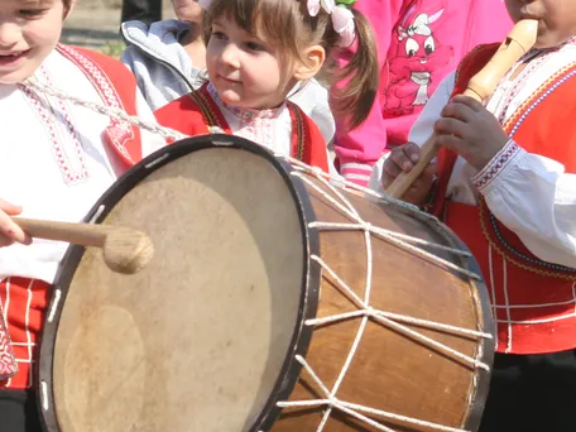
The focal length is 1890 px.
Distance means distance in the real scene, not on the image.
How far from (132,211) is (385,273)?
18.0 inches

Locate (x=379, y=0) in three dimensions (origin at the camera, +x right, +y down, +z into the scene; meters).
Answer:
(0.23, -0.55, 4.82)

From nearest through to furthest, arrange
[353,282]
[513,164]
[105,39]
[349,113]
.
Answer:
[353,282] → [513,164] → [349,113] → [105,39]

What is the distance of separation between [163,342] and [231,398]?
193mm

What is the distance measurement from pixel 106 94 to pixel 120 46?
6.56 metres

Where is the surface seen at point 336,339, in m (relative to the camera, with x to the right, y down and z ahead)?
(0.07, 0.19, 2.91)

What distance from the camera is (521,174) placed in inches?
137

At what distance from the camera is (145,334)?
123 inches

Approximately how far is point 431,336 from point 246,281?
1.03 feet

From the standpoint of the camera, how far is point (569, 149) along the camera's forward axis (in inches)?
143

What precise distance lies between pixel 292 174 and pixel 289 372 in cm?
32

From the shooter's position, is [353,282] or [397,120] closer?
[353,282]

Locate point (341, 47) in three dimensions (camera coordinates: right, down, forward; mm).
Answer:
(110, -347, 3909)

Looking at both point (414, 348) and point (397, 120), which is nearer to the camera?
point (414, 348)

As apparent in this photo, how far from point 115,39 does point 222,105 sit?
6549 millimetres

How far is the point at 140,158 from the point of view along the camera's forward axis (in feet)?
11.6

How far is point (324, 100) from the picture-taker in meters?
4.18

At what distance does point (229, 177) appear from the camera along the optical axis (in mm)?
3091

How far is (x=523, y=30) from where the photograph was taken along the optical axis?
362 centimetres

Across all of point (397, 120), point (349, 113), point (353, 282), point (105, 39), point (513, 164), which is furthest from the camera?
point (105, 39)

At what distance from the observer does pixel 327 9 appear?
3.79 metres

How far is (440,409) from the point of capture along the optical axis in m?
3.10

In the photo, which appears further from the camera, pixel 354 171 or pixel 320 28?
pixel 354 171
